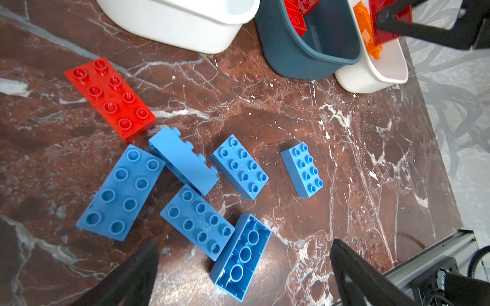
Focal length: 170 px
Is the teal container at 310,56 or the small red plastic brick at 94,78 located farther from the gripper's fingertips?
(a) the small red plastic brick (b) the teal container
(b) the teal container

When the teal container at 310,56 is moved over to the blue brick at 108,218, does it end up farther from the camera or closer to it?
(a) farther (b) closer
(b) closer

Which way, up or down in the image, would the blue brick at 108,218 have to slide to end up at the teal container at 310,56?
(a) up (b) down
(a) up

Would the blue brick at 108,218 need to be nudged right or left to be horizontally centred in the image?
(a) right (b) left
(a) right

